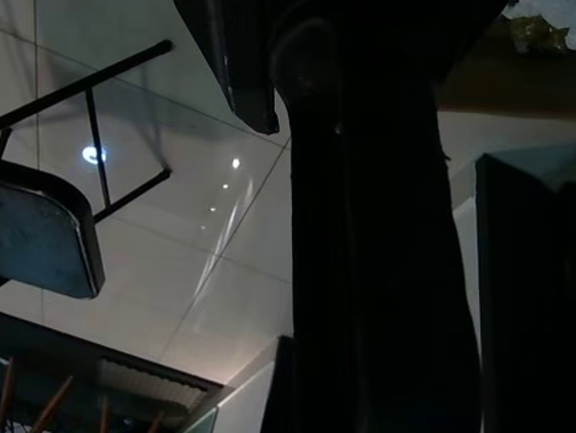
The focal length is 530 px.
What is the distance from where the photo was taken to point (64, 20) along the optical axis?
3.201 ft

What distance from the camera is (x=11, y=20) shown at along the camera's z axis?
99.7 centimetres

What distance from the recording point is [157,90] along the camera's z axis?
1.088 metres

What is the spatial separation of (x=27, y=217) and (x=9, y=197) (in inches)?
2.01

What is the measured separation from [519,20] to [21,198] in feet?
2.516

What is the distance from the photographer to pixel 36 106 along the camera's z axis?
2.724 feet

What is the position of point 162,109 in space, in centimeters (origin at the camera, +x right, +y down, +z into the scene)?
(-27.4, -23.4, 113.4)

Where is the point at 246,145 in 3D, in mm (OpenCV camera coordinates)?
(-95, -161, 1179)

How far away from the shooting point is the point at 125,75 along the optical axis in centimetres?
106.7

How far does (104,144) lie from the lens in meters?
1.256

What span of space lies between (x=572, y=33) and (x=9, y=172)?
827 mm

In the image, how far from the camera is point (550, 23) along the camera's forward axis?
2.197ft

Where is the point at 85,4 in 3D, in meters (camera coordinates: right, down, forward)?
(-0.373, -0.390, 0.940)

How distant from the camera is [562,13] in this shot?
0.652 m

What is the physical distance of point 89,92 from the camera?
0.918 metres

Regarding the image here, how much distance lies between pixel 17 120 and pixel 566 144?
0.980m
